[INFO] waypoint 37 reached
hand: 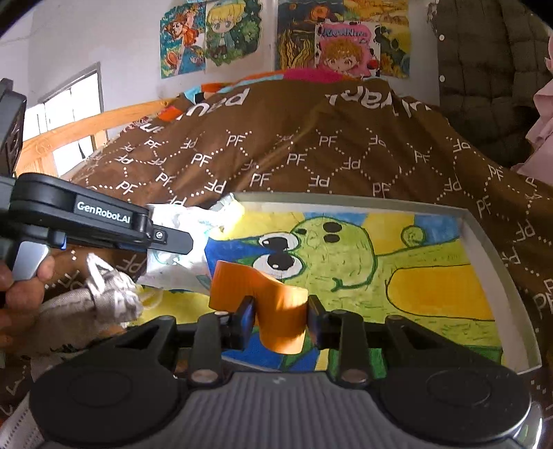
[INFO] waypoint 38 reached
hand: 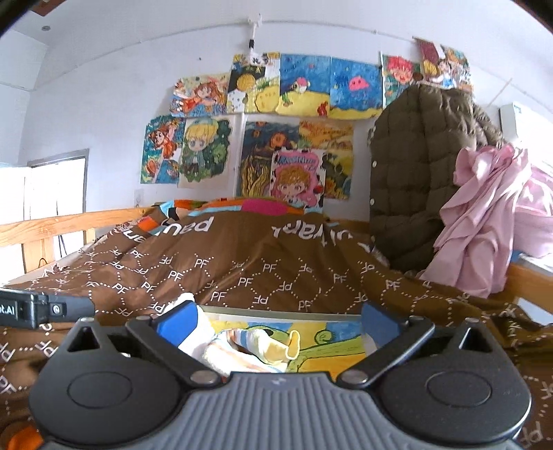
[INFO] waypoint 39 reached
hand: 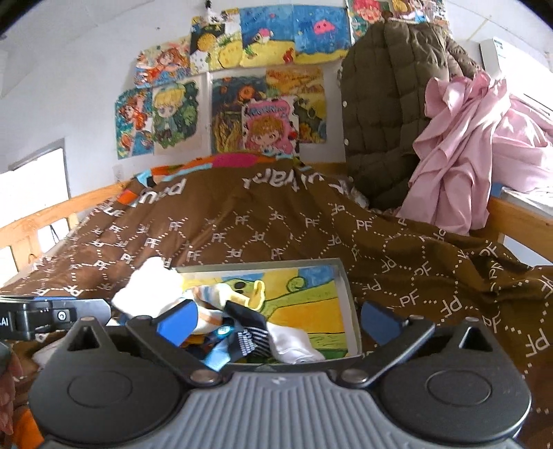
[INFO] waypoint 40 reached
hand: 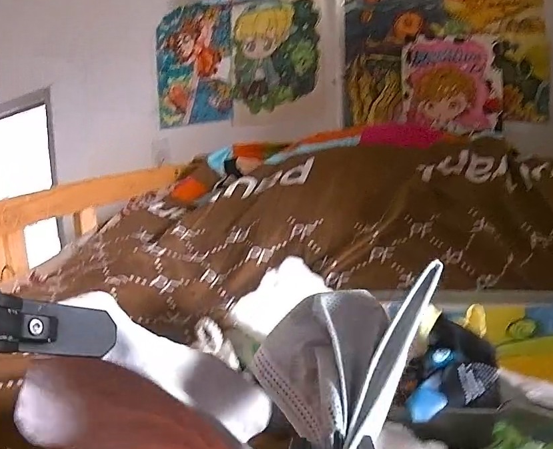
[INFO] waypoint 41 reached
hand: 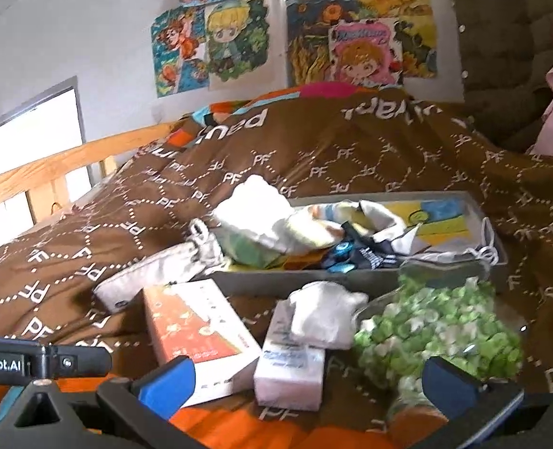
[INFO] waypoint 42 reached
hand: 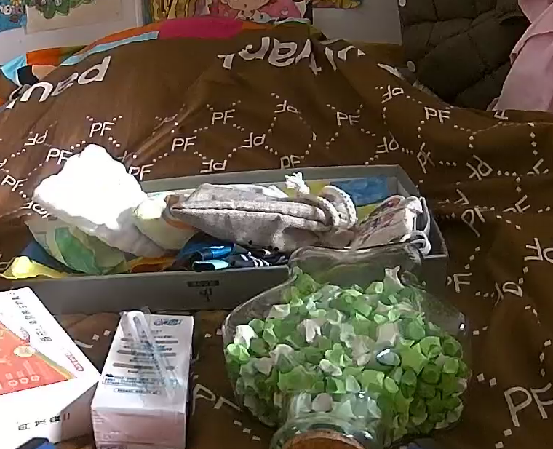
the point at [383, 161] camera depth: 650 mm.
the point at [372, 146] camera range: 669 mm.
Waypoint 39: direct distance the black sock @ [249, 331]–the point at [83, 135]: 1552 mm.
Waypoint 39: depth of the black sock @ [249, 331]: 297 mm.
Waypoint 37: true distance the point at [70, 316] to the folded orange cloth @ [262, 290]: 137 mm.
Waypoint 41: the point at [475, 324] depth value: 225 mm.
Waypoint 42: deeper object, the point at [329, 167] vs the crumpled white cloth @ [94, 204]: The point at [329, 167].
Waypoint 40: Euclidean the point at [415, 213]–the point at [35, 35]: 1596 mm.
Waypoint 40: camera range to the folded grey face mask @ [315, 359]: 147 mm.
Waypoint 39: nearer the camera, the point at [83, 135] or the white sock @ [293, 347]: The white sock @ [293, 347].
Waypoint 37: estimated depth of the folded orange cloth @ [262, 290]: 130 mm.
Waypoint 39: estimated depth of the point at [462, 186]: 353 mm.
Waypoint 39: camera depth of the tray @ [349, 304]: 360 mm.
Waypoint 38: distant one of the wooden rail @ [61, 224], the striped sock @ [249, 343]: The wooden rail.
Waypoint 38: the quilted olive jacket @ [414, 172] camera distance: 695 mm.
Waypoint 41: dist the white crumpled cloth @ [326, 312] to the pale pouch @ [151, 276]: 178 mm.
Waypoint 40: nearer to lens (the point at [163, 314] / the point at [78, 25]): The point at [163, 314].
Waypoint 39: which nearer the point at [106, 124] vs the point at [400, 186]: The point at [400, 186].
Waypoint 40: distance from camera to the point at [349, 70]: 1241 mm.
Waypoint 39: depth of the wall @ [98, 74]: 957 mm.
